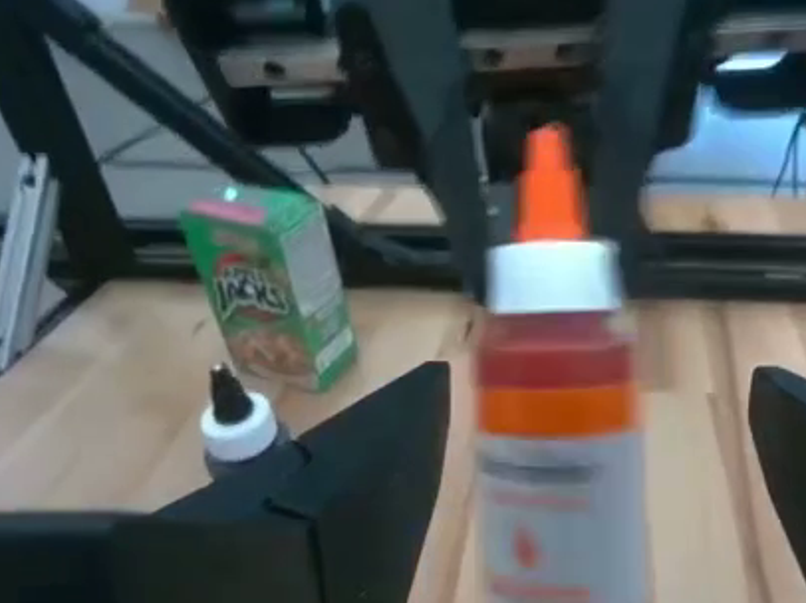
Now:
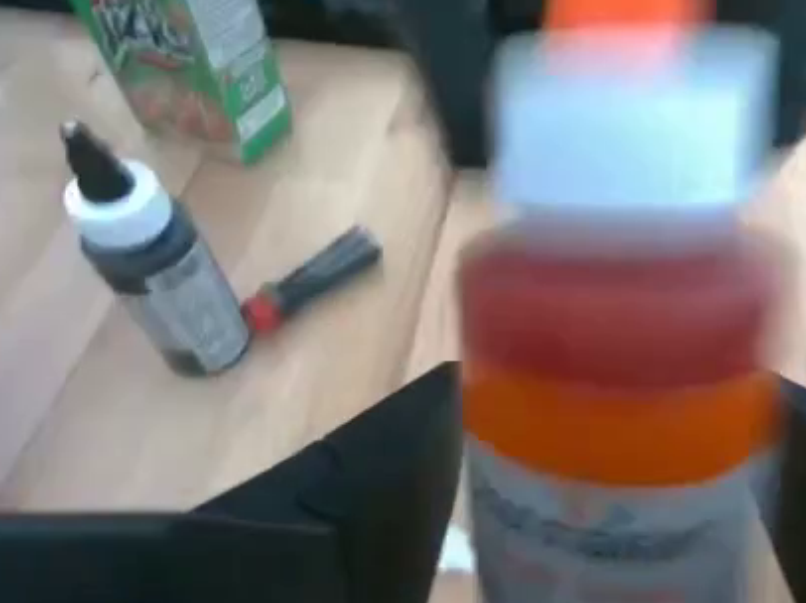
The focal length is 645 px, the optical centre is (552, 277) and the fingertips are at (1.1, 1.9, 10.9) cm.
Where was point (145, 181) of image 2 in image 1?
[261, 405]
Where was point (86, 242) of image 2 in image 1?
[209, 456]
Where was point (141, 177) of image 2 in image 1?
[258, 402]
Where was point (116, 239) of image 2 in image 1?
[235, 451]
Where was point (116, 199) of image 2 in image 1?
[240, 420]
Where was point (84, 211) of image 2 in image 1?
[215, 430]
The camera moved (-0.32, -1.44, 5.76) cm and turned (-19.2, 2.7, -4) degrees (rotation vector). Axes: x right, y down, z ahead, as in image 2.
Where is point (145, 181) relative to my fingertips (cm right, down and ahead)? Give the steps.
In image 1: (261, 405)
Lens distortion: small
With the camera's turn undone = (261, 405) rotated by (19.2, -2.7, 4) degrees = (224, 165)
Disparity in x = 224 − 145 = 79 px
Pixels from centre = 224 − 552 = -328 px
Depth = (focal length × move right − pixels from centre × move ahead) / disparity = (645 × (-0.32) − (-328) × 5.76) / 79 = (-206.4 − (-1889.28)) / 79 = 1682.88 / 79 = 21.3 cm
Right of the camera ≈ -13.6 cm
Down from the camera ≈ -3.2 cm
From the fingertips = (right, down, depth) − fingertips = (-13.6, -3.2, 21.3) − (1.1, 1.9, 10.9) = (-14.7, -5.1, 10.4) cm
Would closing now pinch that exact spot? no
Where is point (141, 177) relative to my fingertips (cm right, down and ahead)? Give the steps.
In image 1: (258, 402)
Lens distortion: small
With the camera's turn undone = (258, 402) rotated by (19.2, -2.7, 4) degrees = (221, 162)
Disparity in x = 221 − 141 = 80 px
Pixels from centre = 221 − 552 = -331 px
Depth = (focal length × move right − pixels from centre × move ahead) / disparity = (645 × (-0.32) − (-331) × 5.76) / 80 = (-206.4 − (-1906.56)) / 80 = 1700.16 / 80 = 21.3 cm
Right of the camera = (x − centre x) × depth / focal length = (141 − 552) × 21.3 / 645 = -13.6 cm
Down from the camera = (y − centre y) × depth / focal length = (177 − 277) × 21.3 / 645 = -3.3 cm
From the fingertips = (right, down, depth) − fingertips = (-13.6, -3.3, 21.3) − (1.1, 1.9, 10.9) = (-14.7, -5.2, 10.4) cm
Would closing now pinch that exact spot? no
